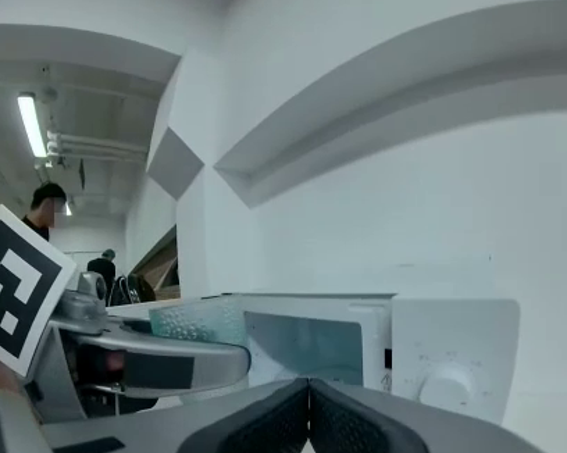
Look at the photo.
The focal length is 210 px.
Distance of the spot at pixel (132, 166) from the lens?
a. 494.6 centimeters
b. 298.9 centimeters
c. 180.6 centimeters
b
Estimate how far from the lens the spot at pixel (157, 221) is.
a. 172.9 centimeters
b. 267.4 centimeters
a
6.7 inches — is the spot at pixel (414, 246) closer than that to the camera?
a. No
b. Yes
a
